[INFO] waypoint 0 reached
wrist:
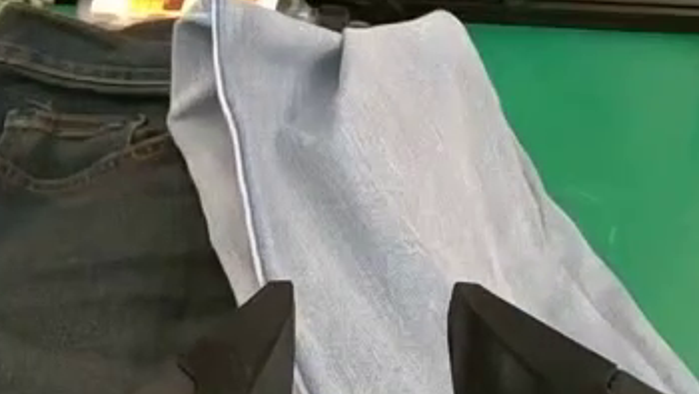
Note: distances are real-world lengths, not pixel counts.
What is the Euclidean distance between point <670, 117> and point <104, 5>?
Around 38.5 centimeters.
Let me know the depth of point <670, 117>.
Around 44.8 centimeters.
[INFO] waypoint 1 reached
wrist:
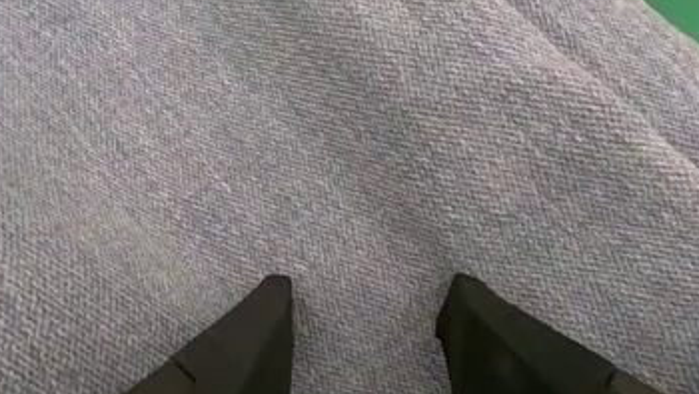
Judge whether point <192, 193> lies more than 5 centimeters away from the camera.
Yes.
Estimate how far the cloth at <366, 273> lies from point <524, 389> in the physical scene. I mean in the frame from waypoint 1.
Around 4.4 centimeters.
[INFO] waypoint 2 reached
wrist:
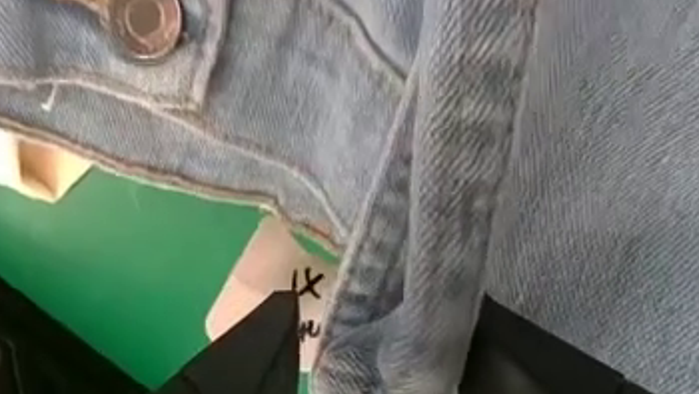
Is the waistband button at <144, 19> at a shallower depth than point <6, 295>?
Yes.
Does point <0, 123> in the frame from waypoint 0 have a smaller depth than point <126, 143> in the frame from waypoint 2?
No.
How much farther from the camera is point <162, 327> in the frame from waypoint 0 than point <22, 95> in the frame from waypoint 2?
11.8 centimeters.
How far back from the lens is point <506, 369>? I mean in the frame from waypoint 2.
Around 7.8 centimeters.
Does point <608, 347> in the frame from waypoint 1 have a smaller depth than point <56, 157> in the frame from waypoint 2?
Yes.
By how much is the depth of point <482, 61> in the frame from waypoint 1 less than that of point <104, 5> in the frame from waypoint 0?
29.8 centimeters.
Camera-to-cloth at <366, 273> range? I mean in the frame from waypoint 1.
Around 11.5 centimeters.
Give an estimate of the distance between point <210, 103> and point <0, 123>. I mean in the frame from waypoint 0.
Around 11.7 centimeters.
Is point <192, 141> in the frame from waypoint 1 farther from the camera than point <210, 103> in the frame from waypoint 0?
No.
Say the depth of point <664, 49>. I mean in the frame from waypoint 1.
Around 13.3 centimeters.
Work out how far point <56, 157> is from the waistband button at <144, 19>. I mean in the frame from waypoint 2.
Around 6.6 centimeters.
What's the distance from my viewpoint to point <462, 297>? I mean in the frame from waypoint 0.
Around 10.1 centimeters.
